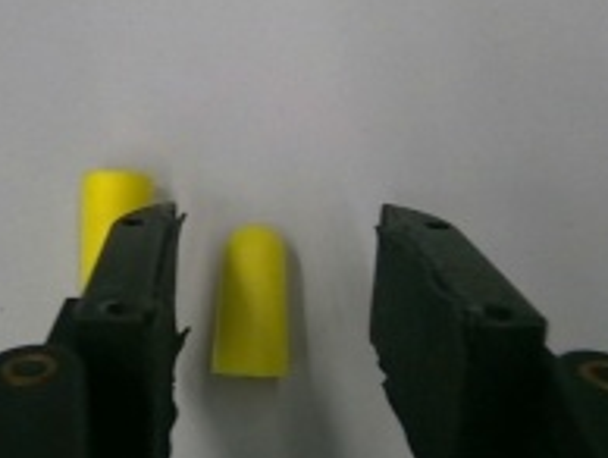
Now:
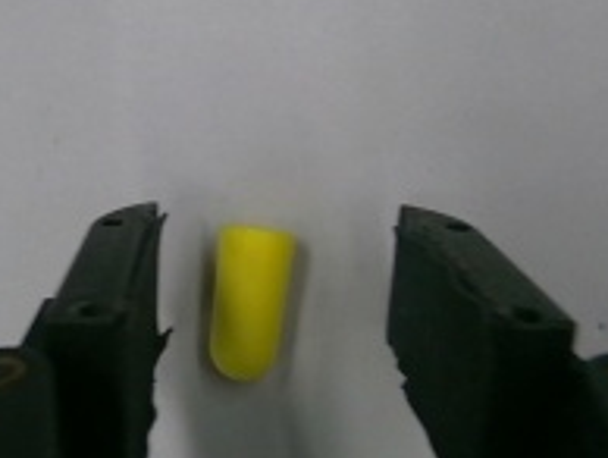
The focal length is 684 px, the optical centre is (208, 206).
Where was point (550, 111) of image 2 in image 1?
[389, 44]
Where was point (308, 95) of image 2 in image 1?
[166, 57]
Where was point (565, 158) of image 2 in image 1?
[409, 84]
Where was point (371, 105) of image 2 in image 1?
[224, 58]
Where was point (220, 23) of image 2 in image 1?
[82, 4]
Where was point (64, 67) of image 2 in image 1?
out of view
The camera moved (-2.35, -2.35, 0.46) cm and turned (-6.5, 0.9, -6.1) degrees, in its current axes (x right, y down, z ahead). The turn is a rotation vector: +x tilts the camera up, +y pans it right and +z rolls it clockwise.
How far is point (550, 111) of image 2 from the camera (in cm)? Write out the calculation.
In image 1: (389, 44)
Lens distortion: small
Without the rotation = (389, 44) rotated by (6.5, -0.9, 6.1) degrees = (404, -19)
Disparity in x = 404 - 550 = -146 px
Pixels from centre = 404 - 208 = 196 px
Depth = (focal length * move right - pixels from centre * move ahead) / disparity = (684 * (-2.35) - 196 * 0.46) / (-146) = (-1607.4 - 90.16) / (-146) = -1697.56 / (-146) = 11.6 cm
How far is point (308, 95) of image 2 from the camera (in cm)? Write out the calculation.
In image 1: (166, 57)
Lens distortion: small
Without the rotation = (166, 57) rotated by (6.5, -0.9, 6.1) degrees = (175, -31)
Disparity in x = 175 - 308 = -133 px
Pixels from centre = 175 - 208 = -33 px
Depth = (focal length * move right - pixels from centre * move ahead) / disparity = (684 * (-2.35) - (-33) * 0.46) / (-133) = (-1607.4 - (-15.18)) / (-133) = -1592.22 / (-133) = 12.0 cm
